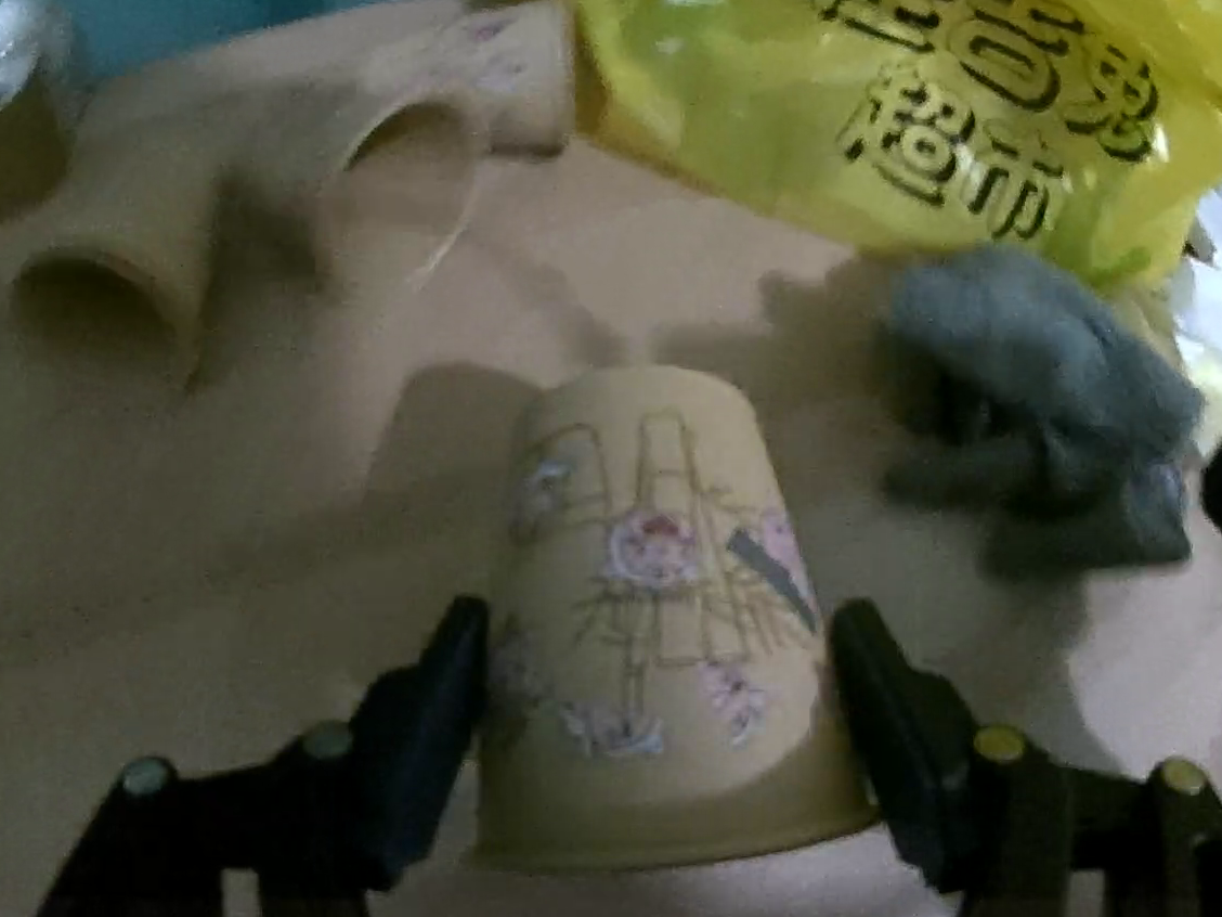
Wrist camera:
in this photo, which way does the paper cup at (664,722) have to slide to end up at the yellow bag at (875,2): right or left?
Right.

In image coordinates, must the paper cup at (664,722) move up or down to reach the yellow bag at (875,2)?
Up.

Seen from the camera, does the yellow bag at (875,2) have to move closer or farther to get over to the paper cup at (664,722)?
Closer.

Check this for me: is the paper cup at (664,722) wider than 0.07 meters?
No.

